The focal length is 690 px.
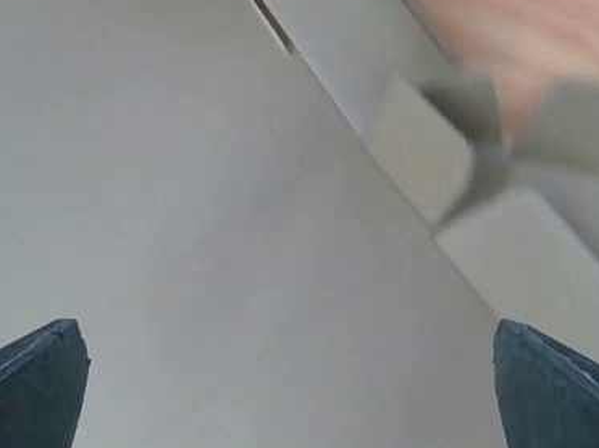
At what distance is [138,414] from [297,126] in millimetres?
164

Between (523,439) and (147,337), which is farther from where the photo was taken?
(147,337)

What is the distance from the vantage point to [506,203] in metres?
0.344

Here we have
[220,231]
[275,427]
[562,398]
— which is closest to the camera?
[562,398]

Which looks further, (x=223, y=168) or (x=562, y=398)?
(x=223, y=168)

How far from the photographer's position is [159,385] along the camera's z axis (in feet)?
1.014

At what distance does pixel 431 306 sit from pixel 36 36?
23.6 centimetres

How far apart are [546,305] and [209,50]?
209 mm

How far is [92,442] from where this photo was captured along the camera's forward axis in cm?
29.9

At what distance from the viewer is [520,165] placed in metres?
0.344

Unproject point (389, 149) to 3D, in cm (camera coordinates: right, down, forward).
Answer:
(4.6, -3.8, 35.9)

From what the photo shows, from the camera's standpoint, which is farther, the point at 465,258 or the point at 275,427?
the point at 465,258

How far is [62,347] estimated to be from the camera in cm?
13.4

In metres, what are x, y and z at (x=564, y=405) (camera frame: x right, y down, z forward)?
(0.042, 0.029, 0.108)

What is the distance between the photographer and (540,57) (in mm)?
350

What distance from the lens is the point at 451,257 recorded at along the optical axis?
13.63 inches

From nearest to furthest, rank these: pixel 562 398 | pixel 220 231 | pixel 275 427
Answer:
pixel 562 398 < pixel 275 427 < pixel 220 231

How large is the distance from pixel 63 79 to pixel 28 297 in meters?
0.107

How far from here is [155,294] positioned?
0.319m

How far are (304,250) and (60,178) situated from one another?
121 millimetres

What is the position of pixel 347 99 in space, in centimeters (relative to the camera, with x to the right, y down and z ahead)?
(2.5, -6.5, 36.7)

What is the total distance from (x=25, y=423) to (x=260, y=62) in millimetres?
273

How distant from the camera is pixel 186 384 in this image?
31.1 centimetres
